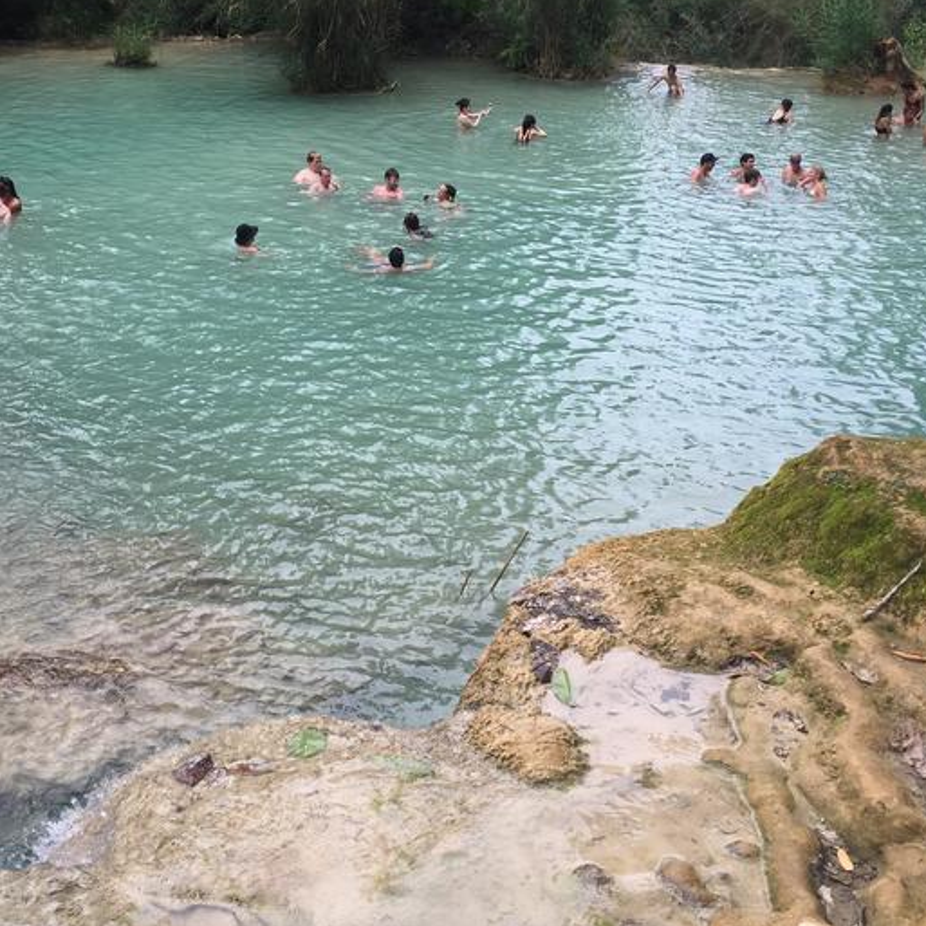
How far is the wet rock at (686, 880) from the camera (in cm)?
392.2
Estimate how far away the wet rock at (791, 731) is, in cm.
466.4
